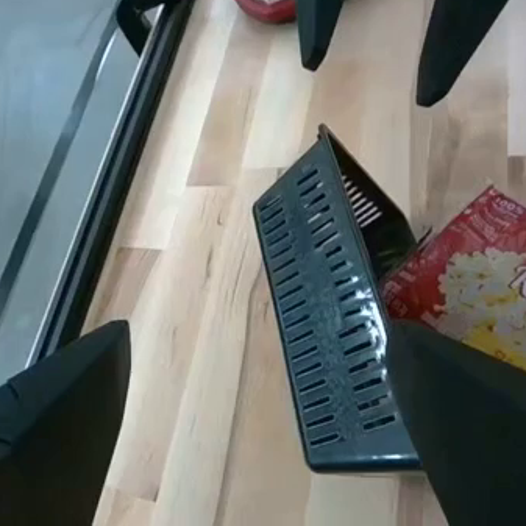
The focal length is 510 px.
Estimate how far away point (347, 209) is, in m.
0.21
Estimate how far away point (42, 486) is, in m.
0.07
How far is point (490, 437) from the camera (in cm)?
7.3
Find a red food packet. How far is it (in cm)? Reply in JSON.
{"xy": [508, 283], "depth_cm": 24.0}
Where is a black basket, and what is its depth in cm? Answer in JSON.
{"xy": [333, 230], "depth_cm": 21.0}
